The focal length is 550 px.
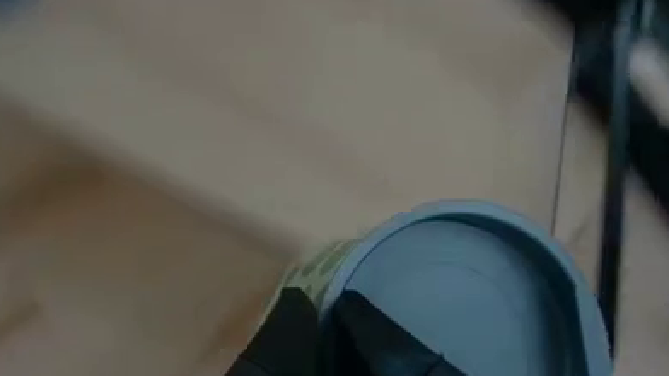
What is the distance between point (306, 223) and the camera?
0.665 feet

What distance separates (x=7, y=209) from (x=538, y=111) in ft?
0.93

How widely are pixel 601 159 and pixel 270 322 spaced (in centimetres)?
56.3

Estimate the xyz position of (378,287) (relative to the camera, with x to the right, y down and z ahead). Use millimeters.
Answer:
(8, 20, 110)

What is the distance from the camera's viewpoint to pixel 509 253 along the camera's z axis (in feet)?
0.40

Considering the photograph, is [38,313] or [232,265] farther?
[232,265]

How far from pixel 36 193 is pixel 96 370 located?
10.1 centimetres

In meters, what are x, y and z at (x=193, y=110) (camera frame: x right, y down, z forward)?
(-0.051, -0.028, 0.196)

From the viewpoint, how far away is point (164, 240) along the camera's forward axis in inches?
12.45

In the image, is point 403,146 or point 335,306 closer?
point 335,306

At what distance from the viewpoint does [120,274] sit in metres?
0.30

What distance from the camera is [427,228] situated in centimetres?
11.6

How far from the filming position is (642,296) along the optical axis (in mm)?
539

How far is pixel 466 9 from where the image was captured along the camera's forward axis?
0.30m

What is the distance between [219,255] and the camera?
0.33 metres

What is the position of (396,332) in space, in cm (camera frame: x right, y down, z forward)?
(0.9, 2.2, 8.4)

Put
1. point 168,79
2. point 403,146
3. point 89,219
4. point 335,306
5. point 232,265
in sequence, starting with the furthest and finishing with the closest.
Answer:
point 232,265 > point 89,219 > point 403,146 > point 168,79 > point 335,306

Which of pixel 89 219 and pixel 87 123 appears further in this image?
pixel 89 219

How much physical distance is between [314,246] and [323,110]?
0.190 ft

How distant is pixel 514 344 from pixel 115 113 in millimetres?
140

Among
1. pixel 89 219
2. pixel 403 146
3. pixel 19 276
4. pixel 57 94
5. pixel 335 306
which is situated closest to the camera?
pixel 335 306

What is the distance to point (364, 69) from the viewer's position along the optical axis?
247 mm
